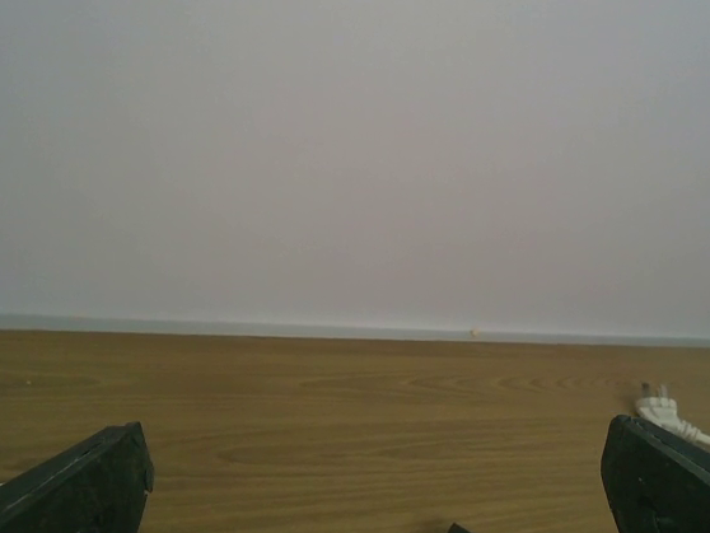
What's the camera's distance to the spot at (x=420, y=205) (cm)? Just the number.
45.0
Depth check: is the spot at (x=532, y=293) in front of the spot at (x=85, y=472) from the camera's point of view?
No.
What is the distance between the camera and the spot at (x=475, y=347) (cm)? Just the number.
51.5
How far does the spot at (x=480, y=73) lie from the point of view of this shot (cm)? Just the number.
38.9
